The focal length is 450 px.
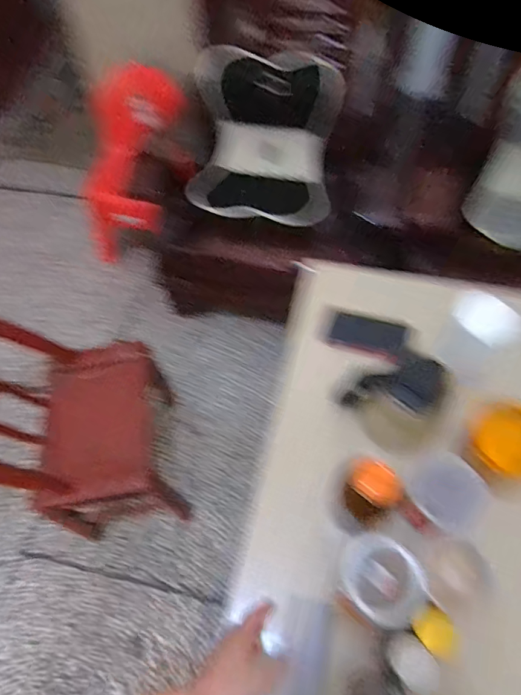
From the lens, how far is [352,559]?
50.5 centimetres

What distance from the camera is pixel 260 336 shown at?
1.444 meters

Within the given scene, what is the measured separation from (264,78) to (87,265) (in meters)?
0.924

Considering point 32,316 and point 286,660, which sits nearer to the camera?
point 286,660

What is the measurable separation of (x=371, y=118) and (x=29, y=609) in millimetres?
1715

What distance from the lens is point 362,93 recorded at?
1397 millimetres

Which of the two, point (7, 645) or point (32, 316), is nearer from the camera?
point (7, 645)

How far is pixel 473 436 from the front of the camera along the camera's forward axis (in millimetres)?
612

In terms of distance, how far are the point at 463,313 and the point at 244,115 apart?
1152 millimetres

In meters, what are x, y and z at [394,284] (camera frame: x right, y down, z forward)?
(0.255, -0.121, 0.852)

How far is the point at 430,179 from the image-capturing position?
139.5cm

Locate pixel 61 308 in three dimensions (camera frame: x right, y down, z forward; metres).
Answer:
(-0.757, -0.149, 1.703)

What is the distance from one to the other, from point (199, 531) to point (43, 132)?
6.860 feet

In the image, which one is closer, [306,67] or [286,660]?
[286,660]

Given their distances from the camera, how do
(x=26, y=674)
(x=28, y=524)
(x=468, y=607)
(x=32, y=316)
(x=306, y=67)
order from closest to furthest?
1. (x=468, y=607)
2. (x=26, y=674)
3. (x=28, y=524)
4. (x=306, y=67)
5. (x=32, y=316)

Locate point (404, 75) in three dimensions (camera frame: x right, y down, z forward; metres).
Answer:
(0.430, -0.811, 1.334)

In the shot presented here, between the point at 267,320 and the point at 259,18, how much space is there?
2.946 ft

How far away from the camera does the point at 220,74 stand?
1.400 m

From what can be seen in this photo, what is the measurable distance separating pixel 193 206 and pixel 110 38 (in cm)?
64.5

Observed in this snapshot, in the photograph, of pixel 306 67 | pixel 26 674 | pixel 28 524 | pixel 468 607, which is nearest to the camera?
pixel 468 607

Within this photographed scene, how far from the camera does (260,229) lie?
1.446 m

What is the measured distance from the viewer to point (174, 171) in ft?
4.720

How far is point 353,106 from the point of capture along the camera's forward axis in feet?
4.669
